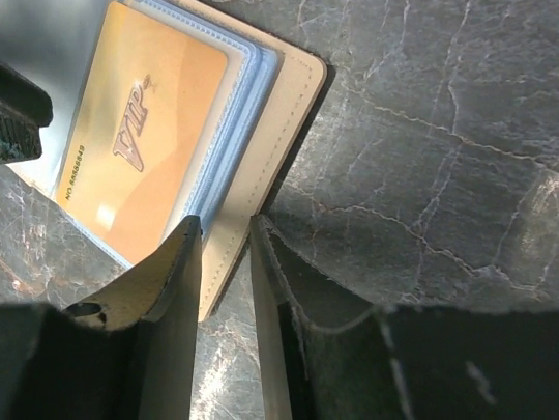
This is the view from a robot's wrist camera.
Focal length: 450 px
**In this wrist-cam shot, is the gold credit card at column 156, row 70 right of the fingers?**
no

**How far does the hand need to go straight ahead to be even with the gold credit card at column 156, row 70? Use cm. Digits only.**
4.2

